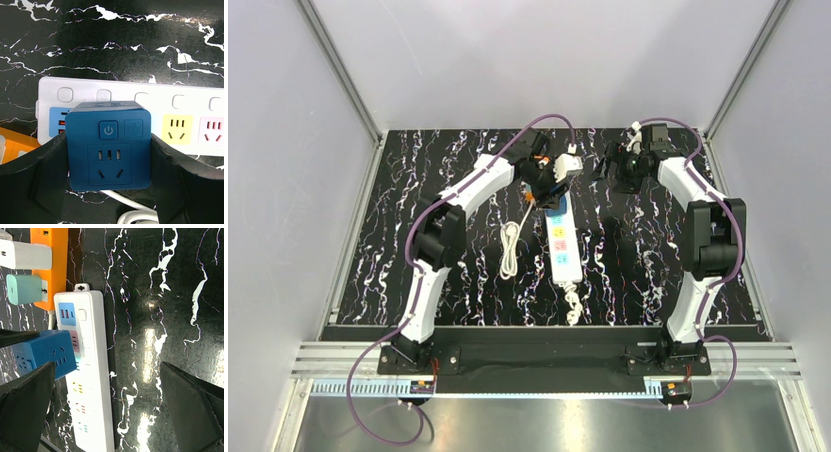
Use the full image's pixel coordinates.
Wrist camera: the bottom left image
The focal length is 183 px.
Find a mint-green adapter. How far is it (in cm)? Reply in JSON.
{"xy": [23, 288], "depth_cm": 26.6}
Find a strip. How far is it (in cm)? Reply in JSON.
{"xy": [98, 368], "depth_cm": 26.8}
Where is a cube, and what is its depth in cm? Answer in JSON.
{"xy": [44, 351], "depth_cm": 22.3}
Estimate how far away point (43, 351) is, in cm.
22.1
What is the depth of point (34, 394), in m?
0.107
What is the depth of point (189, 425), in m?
0.093
